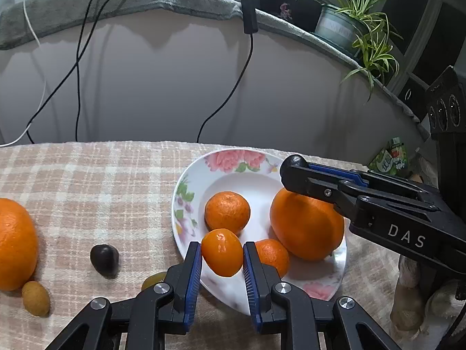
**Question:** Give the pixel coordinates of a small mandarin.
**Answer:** (222, 252)

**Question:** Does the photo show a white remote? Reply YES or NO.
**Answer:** NO

